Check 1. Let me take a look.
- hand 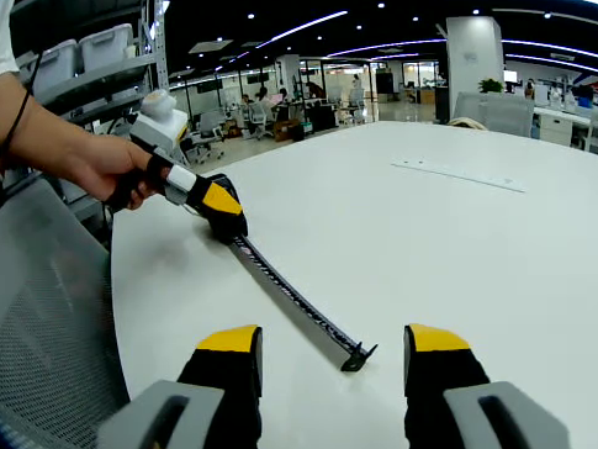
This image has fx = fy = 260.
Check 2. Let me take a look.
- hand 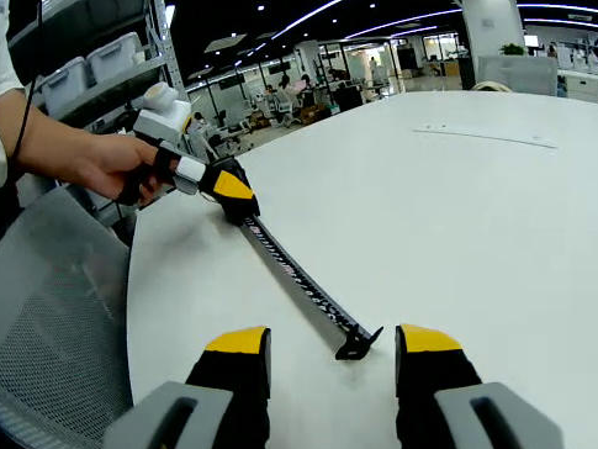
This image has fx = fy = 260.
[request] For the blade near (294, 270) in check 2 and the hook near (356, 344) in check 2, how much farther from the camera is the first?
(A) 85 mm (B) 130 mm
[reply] A
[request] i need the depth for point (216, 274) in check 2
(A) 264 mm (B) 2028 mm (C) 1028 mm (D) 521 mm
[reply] A
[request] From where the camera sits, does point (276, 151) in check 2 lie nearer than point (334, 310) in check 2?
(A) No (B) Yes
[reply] A
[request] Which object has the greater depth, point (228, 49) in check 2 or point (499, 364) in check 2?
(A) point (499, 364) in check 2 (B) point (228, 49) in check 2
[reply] B
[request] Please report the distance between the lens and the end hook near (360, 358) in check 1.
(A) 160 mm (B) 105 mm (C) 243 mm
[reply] A
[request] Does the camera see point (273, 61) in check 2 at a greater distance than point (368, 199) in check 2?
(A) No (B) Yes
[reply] B
